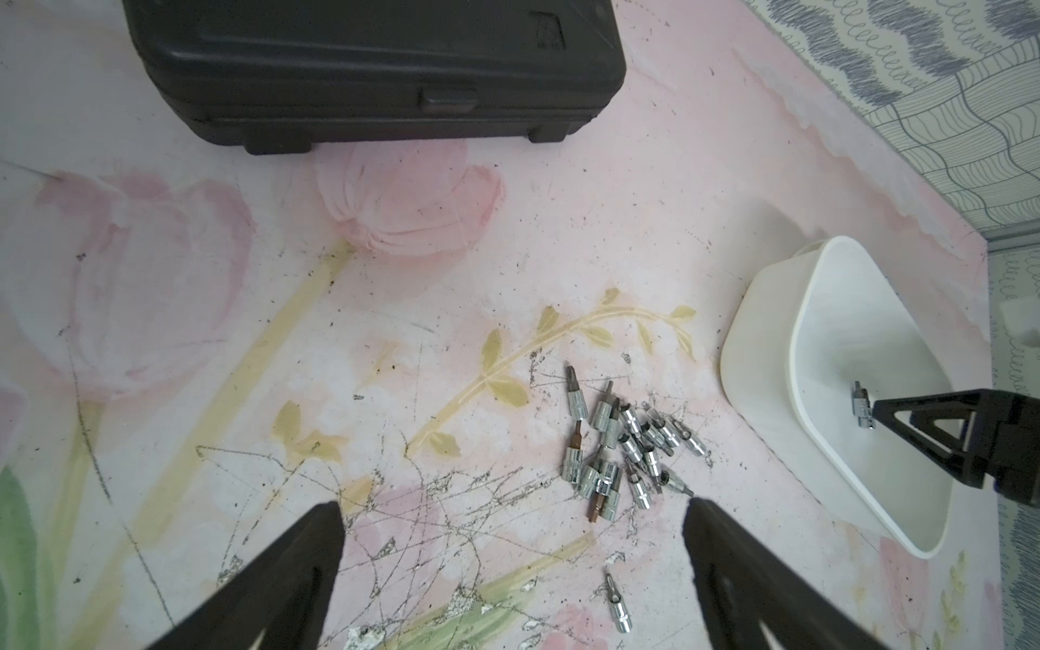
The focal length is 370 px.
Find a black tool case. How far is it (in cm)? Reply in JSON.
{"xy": [276, 75], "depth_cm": 14.3}
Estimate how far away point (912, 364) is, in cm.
34.4
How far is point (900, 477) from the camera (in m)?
0.346
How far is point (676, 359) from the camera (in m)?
0.292
